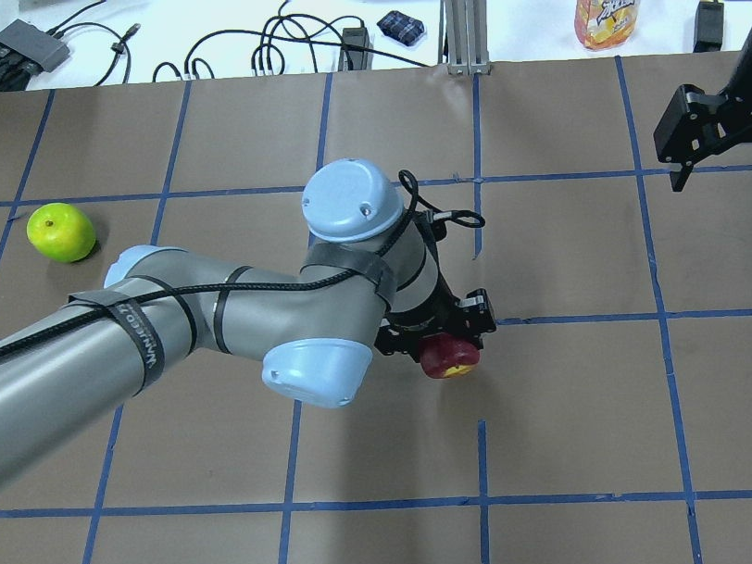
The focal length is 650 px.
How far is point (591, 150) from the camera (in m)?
0.993
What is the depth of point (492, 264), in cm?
92.1
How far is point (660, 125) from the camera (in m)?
0.507
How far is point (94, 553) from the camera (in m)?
0.786
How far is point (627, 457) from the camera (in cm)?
79.8
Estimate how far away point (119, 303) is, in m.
0.447
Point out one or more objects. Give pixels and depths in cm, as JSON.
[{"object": "green apple", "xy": [59, 231], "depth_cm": 90.6}, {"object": "black cable bundle", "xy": [309, 37], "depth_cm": 121.4}, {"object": "black power adapter", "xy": [707, 37], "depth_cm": 112.9}, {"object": "black power brick", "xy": [357, 51], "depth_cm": 117.8}, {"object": "aluminium frame post", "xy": [463, 32], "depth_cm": 99.2}, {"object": "dark checkered pouch", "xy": [401, 27], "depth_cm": 120.6}]
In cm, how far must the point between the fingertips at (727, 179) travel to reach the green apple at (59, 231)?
86.7
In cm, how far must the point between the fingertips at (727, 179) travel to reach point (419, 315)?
30.9
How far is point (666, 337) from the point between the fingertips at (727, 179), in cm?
32.7
